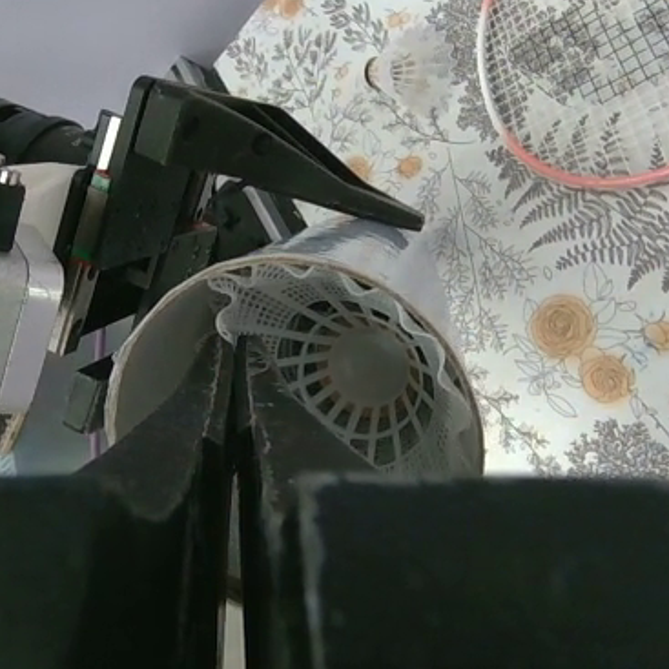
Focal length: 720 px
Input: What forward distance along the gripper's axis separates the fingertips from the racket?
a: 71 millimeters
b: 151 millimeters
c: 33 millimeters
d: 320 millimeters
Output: d: 320 millimeters
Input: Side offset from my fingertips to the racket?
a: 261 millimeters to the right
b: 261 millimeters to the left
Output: a: 261 millimeters to the right
